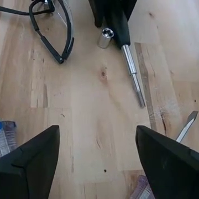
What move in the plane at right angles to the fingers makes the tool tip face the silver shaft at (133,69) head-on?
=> Right by 5.4 centimeters / up by 1.3 centimeters.
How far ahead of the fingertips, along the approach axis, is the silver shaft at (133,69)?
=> 12.6 centimeters.
